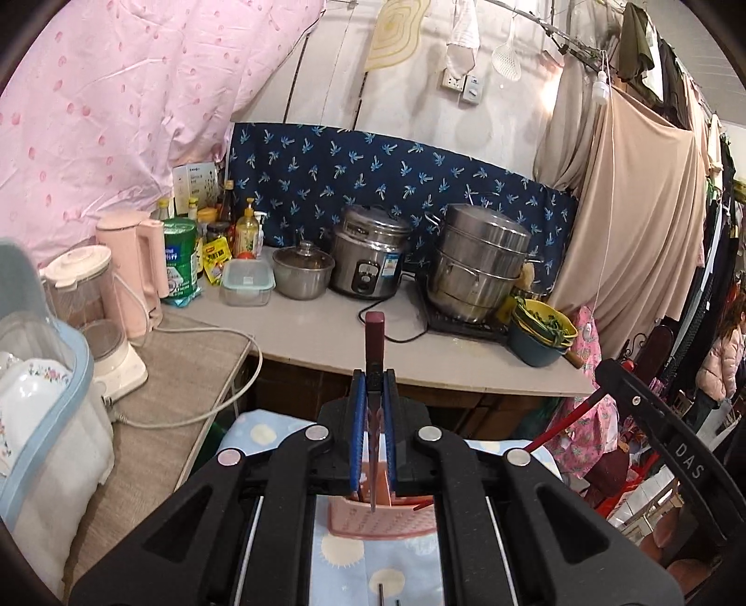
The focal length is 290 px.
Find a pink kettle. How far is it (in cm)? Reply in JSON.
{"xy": [135, 266], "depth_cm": 40.5}
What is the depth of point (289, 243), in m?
1.132
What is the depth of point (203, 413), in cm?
37.5
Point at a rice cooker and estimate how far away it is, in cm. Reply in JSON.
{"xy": [370, 253], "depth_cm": 81.7}
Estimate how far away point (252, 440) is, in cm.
42.9
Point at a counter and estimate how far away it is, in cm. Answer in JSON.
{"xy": [327, 326], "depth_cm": 73.5}
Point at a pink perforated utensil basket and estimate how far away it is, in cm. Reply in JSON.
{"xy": [382, 519], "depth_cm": 27.8}
